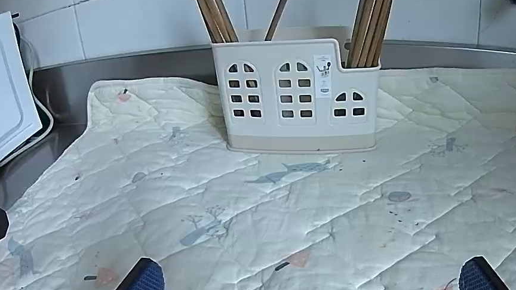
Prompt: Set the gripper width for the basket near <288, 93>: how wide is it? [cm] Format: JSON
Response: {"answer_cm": 18.6}

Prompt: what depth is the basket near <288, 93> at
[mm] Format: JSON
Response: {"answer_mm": 418}

